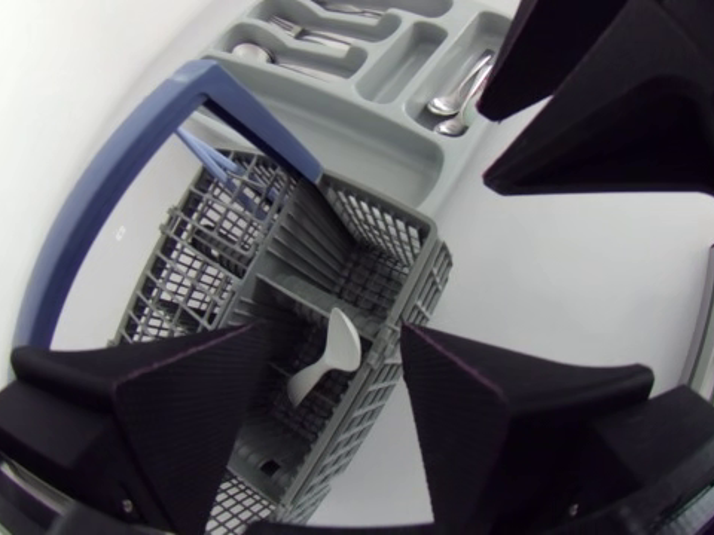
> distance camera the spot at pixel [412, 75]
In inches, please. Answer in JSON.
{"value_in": 11.6}
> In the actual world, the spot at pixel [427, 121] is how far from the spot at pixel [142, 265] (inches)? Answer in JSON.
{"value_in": 13.7}
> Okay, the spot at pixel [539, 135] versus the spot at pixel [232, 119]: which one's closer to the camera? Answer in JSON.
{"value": "spot at pixel [539, 135]"}
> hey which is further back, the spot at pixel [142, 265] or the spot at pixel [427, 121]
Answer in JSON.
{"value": "spot at pixel [142, 265]"}
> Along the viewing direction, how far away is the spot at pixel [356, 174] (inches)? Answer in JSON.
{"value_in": 11.5}
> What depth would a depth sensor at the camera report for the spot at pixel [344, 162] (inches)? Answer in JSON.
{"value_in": 11.8}
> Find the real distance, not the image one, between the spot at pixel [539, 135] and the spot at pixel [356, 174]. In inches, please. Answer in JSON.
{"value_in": 9.2}
